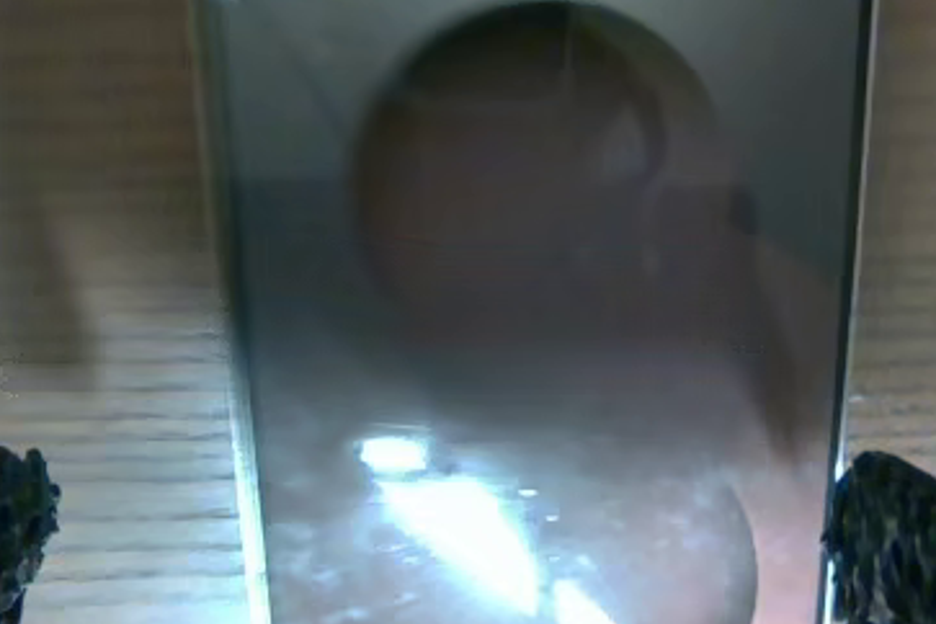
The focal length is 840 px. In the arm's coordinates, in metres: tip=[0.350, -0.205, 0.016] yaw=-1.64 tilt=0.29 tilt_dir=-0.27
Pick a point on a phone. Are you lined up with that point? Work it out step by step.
Phone: at (542, 256)
Spot straight below the gripper: (426, 425)
Offset right in the image ≈ 0.015 m
Offset up in the image ≈ 0.024 m
Image right, in the arm's axes = (cos(yaw), sin(yaw)) = (cos(-1.64), sin(-1.64)) = (-0.069, -0.998)
Image up, in the arm's axes = (-sin(yaw), cos(yaw)) = (0.998, -0.069)
Move = offset right × image right + offset up × image up = 0.015 × (-0.069, -0.998) + 0.024 × (0.998, -0.069) = (0.023, -0.017) m
Goal = tip + move = (0.350, -0.205) + (0.023, -0.017) = (0.373, -0.222) m
Length of the move = √(0.023² + (-0.017)²) = 0.029 m
Lined up (within 0.02 m)? 0.029 ≥ 0.02, so no
